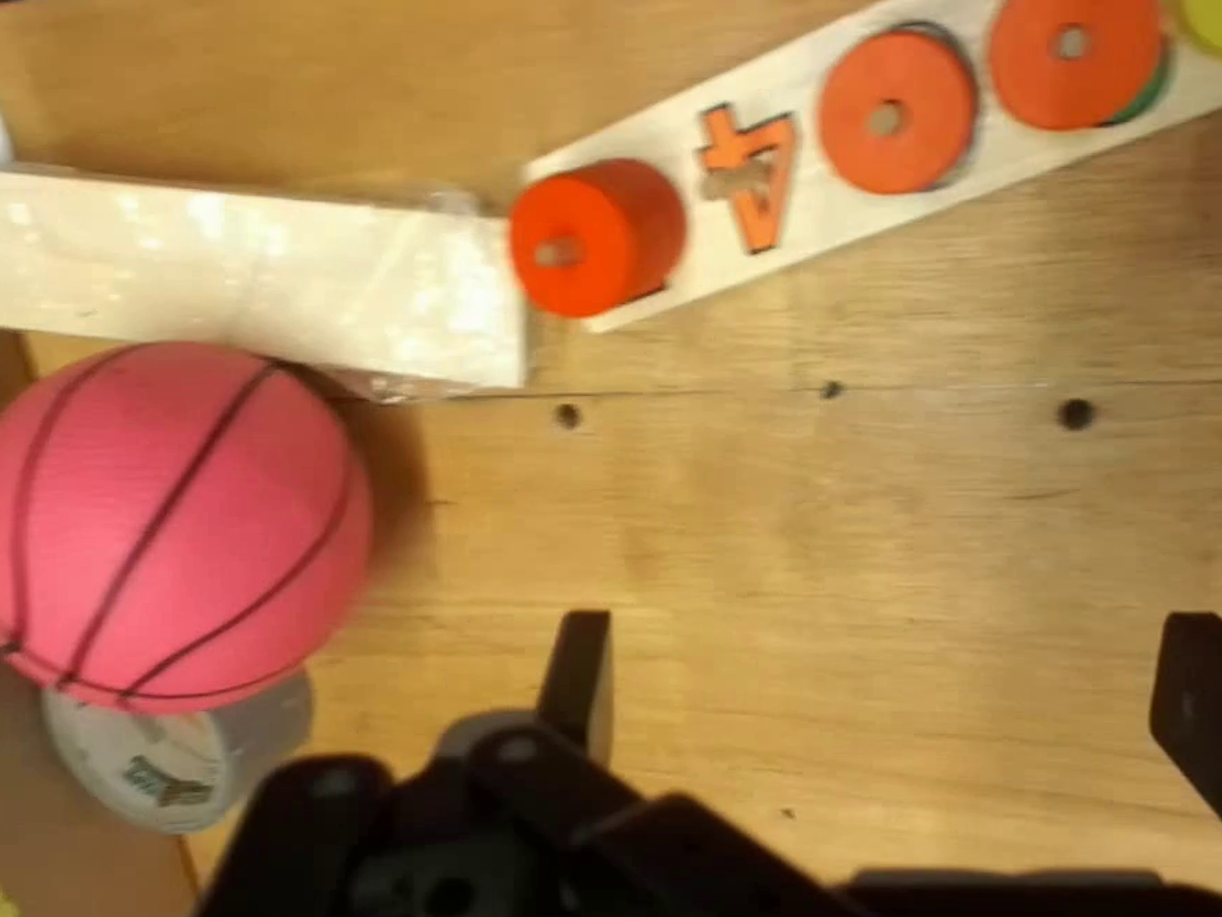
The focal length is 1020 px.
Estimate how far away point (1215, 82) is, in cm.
23.7
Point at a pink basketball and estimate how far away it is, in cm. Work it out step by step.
Location: (164, 498)
Endpoints: (161, 343), (161, 712)
Apparent span = 712 − 343 = 369 px
Physical span ≈ 11.1 cm
Distance = focal length × physical span / apparent span = 1020 × 11.1 / 369 = 30.7 cm
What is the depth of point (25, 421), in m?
0.288
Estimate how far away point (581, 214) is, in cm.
25.4
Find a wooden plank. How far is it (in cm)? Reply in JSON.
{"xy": [768, 88], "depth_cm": 26.7}
